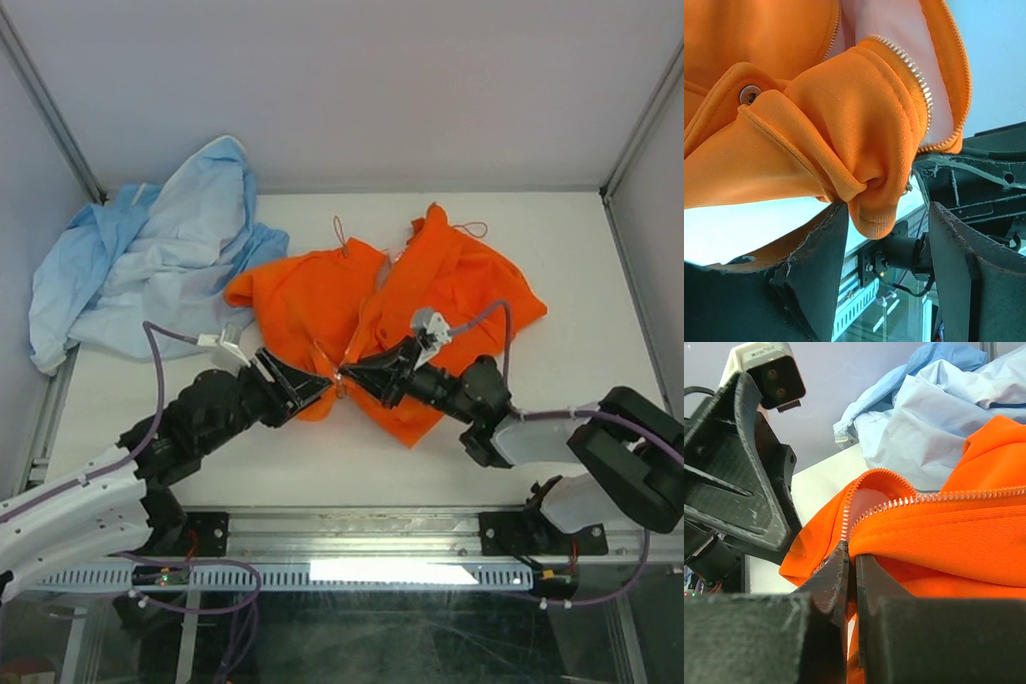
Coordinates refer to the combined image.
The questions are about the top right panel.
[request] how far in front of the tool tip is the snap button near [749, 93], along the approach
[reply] 6.0 cm
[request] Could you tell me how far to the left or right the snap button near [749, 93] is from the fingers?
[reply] left 8.3 cm
